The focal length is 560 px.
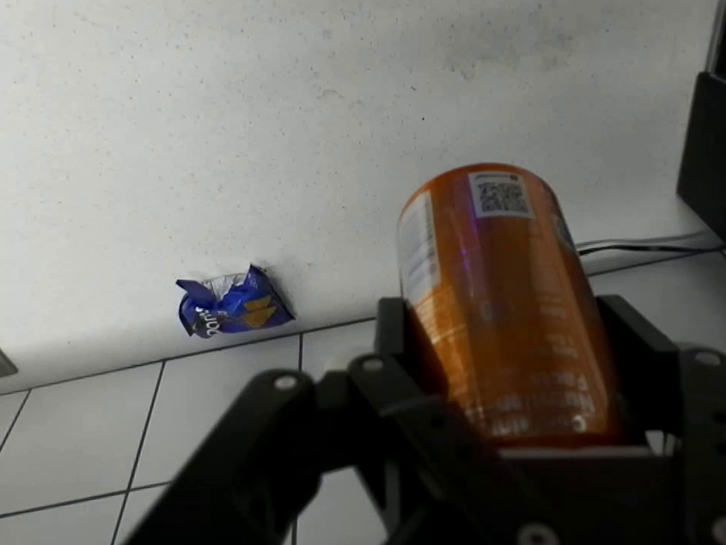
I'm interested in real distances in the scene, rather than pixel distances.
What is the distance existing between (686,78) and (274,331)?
59.2cm

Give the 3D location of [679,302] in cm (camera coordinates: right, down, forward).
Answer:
(40.5, 3.9, 69.1)

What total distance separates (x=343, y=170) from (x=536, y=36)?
0.245 meters

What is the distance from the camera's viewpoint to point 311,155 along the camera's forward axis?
0.622m

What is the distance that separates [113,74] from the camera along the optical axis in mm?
560

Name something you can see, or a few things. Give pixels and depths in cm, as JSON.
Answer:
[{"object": "can", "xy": [497, 266], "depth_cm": 13.6}]

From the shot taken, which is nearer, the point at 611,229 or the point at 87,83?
the point at 87,83

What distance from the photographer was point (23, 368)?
0.812 meters

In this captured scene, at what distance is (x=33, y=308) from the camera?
0.744 m

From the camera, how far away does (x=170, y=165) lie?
622 mm

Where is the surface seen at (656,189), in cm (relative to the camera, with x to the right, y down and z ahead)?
(36.0, -10.2, 66.6)

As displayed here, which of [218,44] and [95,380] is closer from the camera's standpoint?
[218,44]

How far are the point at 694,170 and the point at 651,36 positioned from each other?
0.546 ft

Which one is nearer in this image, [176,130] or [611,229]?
[176,130]

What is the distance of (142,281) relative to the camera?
0.723m

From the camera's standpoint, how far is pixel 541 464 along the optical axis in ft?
0.304

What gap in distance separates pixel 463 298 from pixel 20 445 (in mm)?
793

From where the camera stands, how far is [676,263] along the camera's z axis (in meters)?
0.744
